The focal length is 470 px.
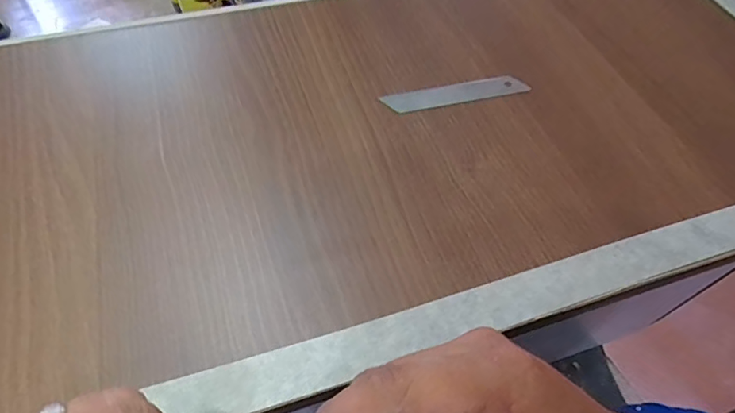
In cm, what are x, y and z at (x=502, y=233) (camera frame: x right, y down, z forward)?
(7.6, 1.5, 26.3)

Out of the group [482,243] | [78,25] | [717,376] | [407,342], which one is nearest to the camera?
[407,342]

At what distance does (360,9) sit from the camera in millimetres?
383

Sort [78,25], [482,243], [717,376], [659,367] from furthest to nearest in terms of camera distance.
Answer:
[78,25] > [659,367] > [717,376] > [482,243]

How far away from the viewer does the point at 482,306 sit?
23.8 centimetres

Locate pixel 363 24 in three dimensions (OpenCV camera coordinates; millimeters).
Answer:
(-3, -144, 372)

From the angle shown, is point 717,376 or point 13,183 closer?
point 13,183

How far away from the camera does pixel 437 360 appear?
178mm

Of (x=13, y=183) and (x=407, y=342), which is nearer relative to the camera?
(x=407, y=342)

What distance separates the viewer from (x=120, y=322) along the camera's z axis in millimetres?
228

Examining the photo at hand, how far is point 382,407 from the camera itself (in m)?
0.166

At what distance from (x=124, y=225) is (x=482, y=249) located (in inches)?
7.79

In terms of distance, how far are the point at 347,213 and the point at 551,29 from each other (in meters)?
0.239

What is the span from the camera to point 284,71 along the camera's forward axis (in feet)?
1.099

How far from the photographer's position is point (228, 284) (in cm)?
24.1

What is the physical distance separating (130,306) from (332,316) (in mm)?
100

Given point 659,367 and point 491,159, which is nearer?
point 491,159

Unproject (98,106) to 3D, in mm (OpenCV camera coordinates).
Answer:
(-178, -66, 310)

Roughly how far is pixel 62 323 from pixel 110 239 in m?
0.048

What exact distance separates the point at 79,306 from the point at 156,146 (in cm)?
10.6

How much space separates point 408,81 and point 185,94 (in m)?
0.154

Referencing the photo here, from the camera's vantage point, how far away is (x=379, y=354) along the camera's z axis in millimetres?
223

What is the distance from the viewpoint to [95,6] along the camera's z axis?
2.228 meters
